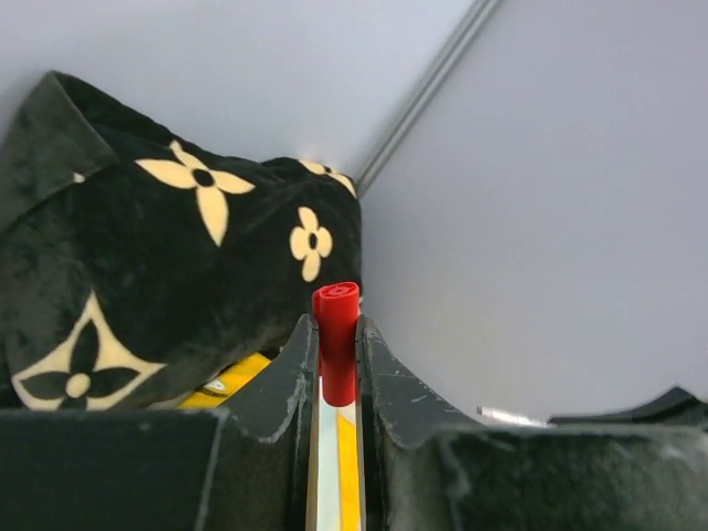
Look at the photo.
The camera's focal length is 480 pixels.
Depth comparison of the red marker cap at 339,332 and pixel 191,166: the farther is pixel 191,166.
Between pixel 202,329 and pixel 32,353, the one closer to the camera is pixel 32,353.
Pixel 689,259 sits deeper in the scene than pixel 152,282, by 257 mm.
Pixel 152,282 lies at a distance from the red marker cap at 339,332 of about 396 mm.
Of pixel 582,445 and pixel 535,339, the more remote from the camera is pixel 535,339.
